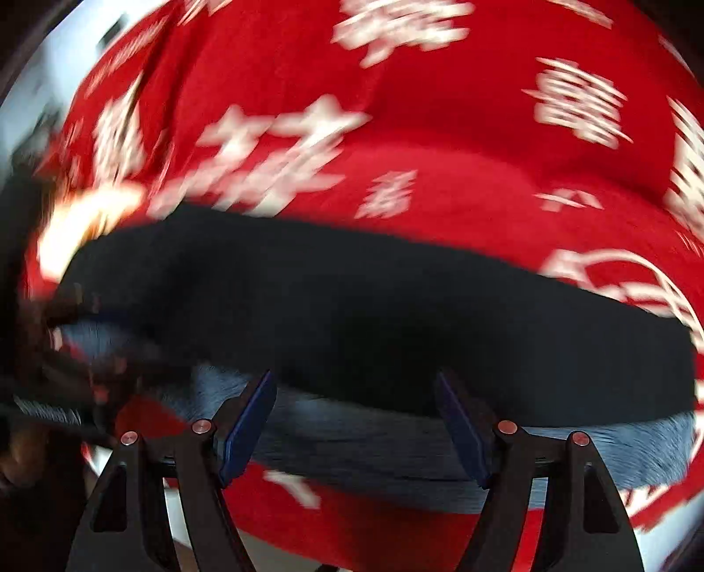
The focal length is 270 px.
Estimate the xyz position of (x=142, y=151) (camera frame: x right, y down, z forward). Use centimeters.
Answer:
(-57.7, -40.3, 48.6)

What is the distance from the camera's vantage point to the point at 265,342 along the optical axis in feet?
0.59

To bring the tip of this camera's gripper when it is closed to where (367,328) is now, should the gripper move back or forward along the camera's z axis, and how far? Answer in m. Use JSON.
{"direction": "forward", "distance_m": 0.048}

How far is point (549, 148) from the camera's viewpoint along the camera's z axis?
31.7cm

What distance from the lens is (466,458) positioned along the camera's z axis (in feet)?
0.25

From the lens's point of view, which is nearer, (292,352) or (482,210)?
(292,352)

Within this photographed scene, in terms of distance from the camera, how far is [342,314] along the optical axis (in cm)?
18.5

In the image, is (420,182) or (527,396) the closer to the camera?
(527,396)

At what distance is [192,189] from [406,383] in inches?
18.17

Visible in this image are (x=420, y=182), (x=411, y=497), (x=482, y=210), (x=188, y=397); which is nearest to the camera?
(x=411, y=497)

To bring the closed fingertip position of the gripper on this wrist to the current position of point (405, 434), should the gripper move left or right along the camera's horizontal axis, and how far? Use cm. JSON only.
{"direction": "right", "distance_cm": 2.9}

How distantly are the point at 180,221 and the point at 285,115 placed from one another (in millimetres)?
272

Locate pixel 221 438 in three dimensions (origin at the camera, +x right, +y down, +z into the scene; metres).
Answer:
(-0.041, 0.043, 0.068)

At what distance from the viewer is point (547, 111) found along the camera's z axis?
282 mm

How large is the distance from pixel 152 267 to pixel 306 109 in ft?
1.14

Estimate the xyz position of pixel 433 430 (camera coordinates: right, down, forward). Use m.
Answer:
(0.048, 0.080, 0.148)

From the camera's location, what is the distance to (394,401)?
0.501 ft

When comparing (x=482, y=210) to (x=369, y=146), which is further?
(x=369, y=146)

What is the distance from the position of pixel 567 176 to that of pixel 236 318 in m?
0.53

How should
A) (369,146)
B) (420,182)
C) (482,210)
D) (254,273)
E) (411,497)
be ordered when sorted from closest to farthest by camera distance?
(411,497) < (254,273) < (482,210) < (420,182) < (369,146)

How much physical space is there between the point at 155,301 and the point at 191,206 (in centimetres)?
13.8

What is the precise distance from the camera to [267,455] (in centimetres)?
15.4

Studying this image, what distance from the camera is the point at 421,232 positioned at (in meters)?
0.24

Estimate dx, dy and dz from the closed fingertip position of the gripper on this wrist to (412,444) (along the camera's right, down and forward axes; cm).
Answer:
(3.4, 5.1, 1.7)

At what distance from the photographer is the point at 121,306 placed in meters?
0.21

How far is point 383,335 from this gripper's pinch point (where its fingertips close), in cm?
5.1

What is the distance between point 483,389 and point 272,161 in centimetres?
43.6
